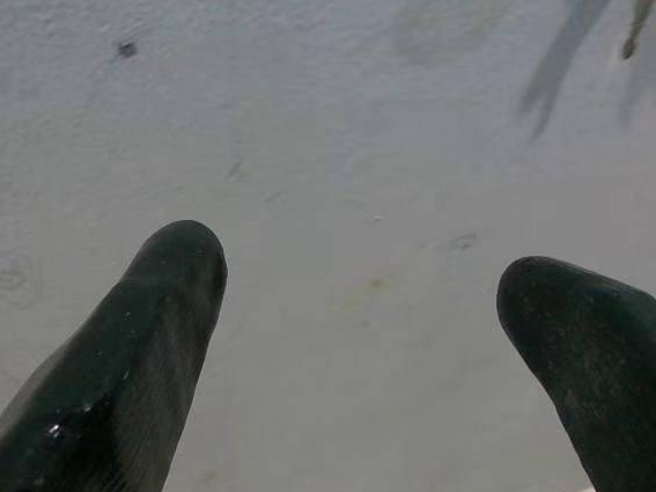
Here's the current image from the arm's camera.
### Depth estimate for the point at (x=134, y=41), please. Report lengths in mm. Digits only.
218

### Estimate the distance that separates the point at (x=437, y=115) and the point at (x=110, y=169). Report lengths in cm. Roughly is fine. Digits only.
19

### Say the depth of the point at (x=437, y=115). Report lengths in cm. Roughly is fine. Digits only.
29

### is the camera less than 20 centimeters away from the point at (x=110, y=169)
No

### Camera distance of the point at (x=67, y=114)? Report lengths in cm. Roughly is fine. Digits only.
23

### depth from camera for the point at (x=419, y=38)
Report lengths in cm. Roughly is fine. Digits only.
26

